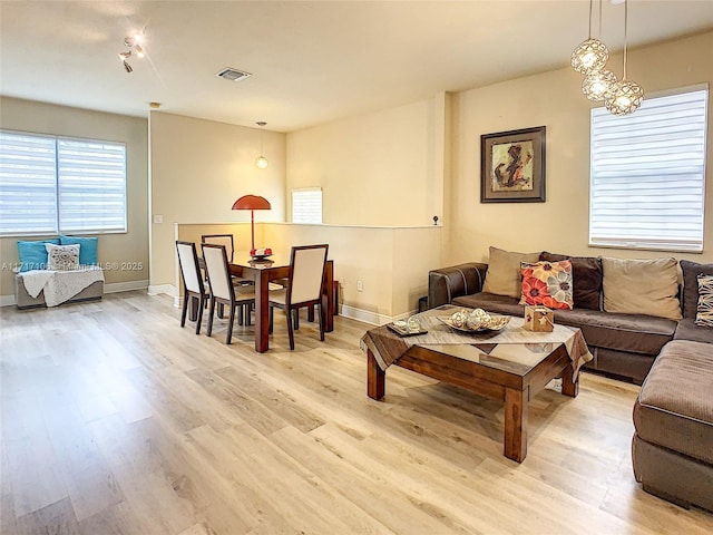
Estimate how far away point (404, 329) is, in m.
2.672
